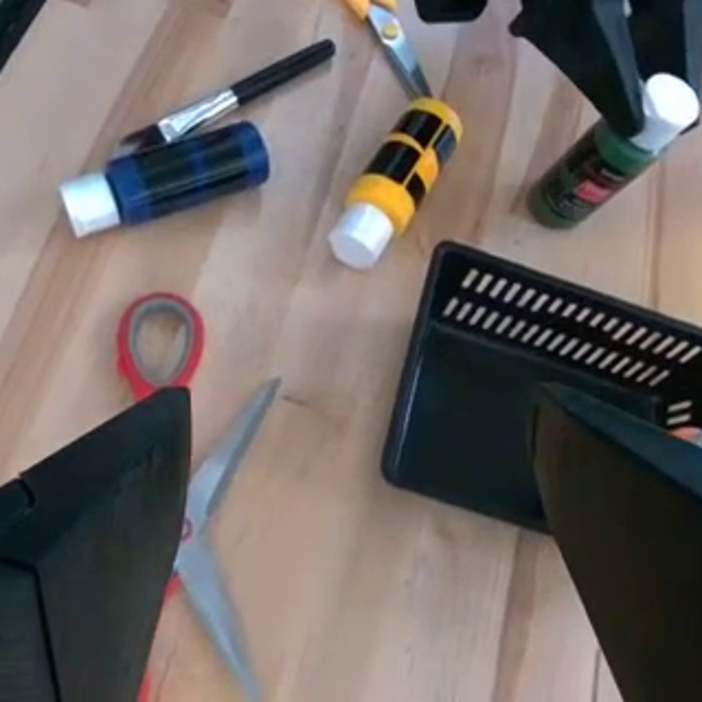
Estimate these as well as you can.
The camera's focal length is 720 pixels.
(1) Please say if the green bottle at pixel 604,159 is on the left or right of the tool.
Solution: right
(2) how far do the fingers have to go forward to get to the green bottle at pixel 604,159
I need it in mm.
Solution: 242
(3) What's the tool-frame vertical offset between the gripper's line and the green bottle at pixel 604,159? I need it in mm. Count down as positive.
Solution: -2
